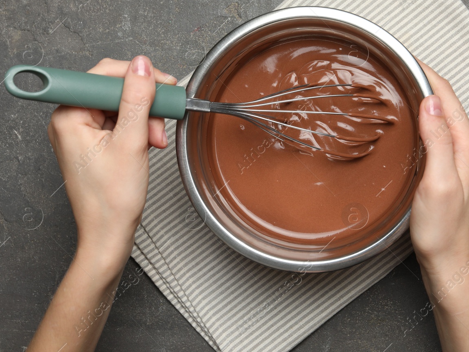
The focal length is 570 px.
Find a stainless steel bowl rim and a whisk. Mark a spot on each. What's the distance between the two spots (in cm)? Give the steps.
Stainless steel bowl rim: pixel (184, 129), depth ≈ 44.0 cm
Whisk: pixel (179, 101), depth ≈ 42.2 cm
Difference in the image plane ≈ 2.0 cm
Depth difference = 44.0 - 42.2 = 1.8 cm
Total distance = √(difference in the image plane² + depth difference²) = √(2.0² + 1.8²) = 2.7 cm
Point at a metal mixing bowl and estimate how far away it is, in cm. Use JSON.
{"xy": [225, 67], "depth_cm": 46.4}
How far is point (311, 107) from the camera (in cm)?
47.0
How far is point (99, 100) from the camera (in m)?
0.409
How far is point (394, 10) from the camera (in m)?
0.517
